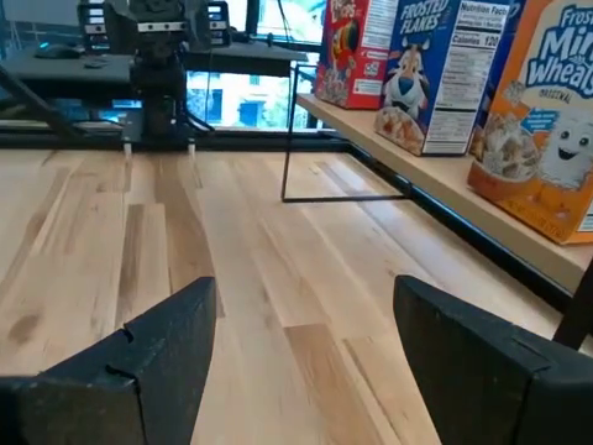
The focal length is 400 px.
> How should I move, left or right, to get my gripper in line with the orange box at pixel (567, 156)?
right
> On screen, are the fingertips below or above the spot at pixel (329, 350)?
above
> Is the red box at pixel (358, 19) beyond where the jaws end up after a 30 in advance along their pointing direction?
no
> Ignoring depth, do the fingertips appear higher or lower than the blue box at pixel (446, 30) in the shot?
lower
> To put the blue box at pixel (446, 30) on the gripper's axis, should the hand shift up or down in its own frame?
up
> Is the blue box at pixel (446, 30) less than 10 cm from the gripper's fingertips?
no
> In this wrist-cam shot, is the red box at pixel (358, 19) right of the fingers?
yes
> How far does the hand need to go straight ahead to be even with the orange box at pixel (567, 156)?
0.08 m
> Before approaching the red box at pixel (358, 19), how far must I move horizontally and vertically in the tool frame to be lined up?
right by 0.08 m, then up by 0.11 m
